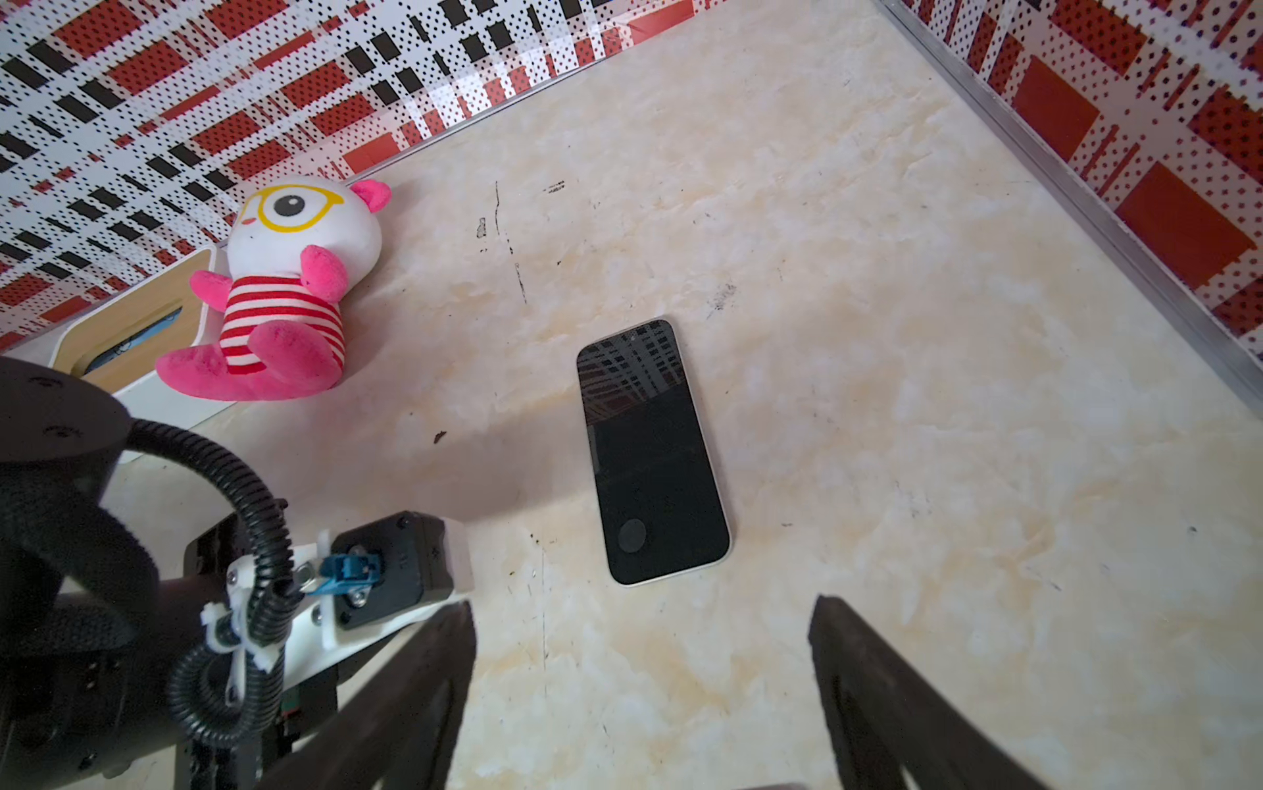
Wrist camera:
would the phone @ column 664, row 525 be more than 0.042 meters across Yes
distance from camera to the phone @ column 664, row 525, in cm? About 25.2 centimeters from the camera.
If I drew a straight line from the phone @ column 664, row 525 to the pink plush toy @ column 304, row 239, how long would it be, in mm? About 345 millimeters apart.
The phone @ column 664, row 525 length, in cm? That's around 15.0 centimeters.
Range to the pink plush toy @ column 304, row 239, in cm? Its depth is about 34.8 centimeters.
